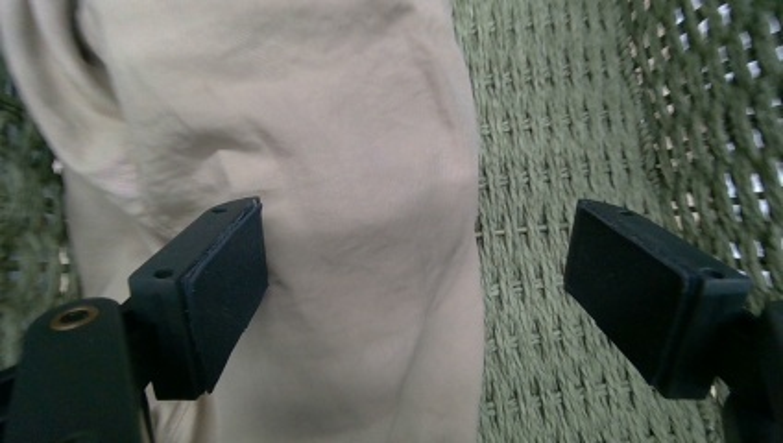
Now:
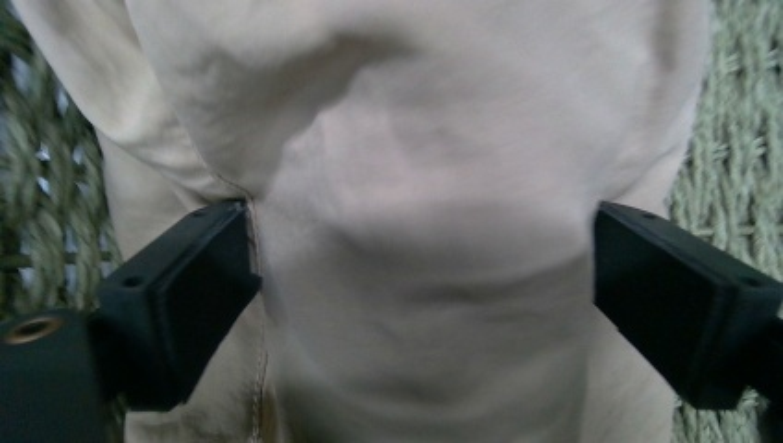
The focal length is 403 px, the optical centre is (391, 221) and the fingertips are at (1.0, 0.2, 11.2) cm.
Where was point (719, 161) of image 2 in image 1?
[504, 186]
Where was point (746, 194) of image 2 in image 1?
[521, 206]
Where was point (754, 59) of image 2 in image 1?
[516, 124]
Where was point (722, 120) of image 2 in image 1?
[504, 161]
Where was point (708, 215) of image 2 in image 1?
[501, 221]
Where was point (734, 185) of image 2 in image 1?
[513, 201]
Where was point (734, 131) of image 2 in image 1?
[510, 168]
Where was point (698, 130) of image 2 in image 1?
[490, 167]
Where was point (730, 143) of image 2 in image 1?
[508, 174]
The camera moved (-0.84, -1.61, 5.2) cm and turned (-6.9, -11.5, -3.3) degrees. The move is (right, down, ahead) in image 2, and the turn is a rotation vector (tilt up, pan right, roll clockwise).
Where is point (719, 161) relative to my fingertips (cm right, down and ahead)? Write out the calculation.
Same point in image 1: (504, 186)
Lens distortion: small
Without the rotation = (504, 186) rotated by (6.9, 11.5, 3.3) degrees = (604, 141)
Parallax in x = 604 - 719 = -115 px
Pixels from centre = 604 - 391 = 213 px
Depth = (focal length * move right - pixels from centre * move ahead) / parallax = (403 * (-0.84) - 213 * 5.2) / (-115) = (-338.52 - 1107.6) / (-115) = -1446.12 / (-115) = 12.6 cm
Right of the camera = (x - centre x) * depth / focal length = (719 - 391) * 12.6 / 403 = 10.3 cm
Down from the camera = (y - centre y) * depth / focal length = (161 - 221) * 12.6 / 403 = -1.9 cm
From the fingertips = (right, down, depth) - fingertips = (10.3, -1.9, 12.6) - (1.0, 0.2, 11.2) = (9.3, -2.1, 1.4) cm
Between the fingers? no
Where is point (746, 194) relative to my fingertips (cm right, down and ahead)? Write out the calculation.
Same point in image 1: (521, 206)
Lens distortion: small
Without the rotation = (521, 206) rotated by (6.9, 11.5, 3.3) degrees = (622, 164)
Parallax in x = 622 - 746 = -124 px
Pixels from centre = 622 - 391 = 231 px
Depth = (focal length * move right - pixels from centre * move ahead) / parallax = (403 * (-0.84) - 231 * 5.2) / (-124) = (-338.52 - 1201.2) / (-124) = -1539.72 / (-124) = 12.4 cm
Right of the camera ~ 11.1 cm
Down from the camera ~ -0.8 cm
From the fingertips = (right, down, depth) - fingertips = (11.1, -0.8, 12.4) - (1.0, 0.2, 11.2) = (10.1, -1.0, 1.2) cm
Between the fingers? no
